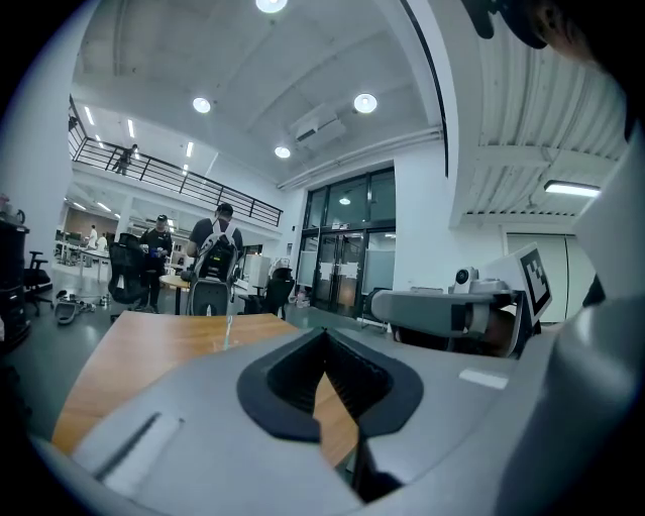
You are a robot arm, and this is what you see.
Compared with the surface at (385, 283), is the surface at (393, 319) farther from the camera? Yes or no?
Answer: No
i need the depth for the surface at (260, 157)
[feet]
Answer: 16.5
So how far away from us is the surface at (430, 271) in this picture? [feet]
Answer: 9.1
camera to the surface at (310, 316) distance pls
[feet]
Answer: 13.1
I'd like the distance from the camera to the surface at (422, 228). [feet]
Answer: 9.7
